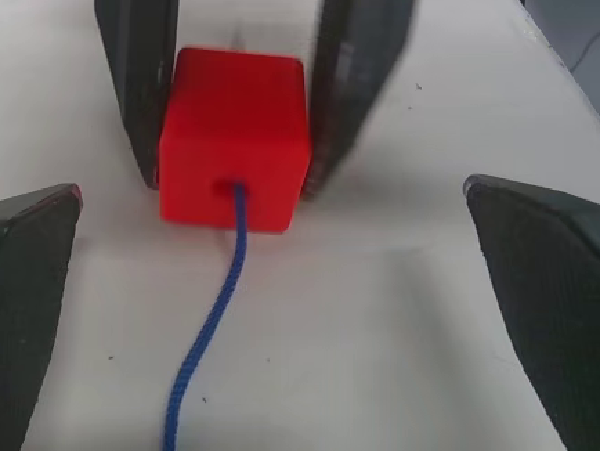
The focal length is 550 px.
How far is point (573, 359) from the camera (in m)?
0.07
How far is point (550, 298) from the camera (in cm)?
7.5
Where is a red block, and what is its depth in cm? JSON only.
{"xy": [235, 122], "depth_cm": 10.5}
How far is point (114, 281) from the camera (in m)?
0.11
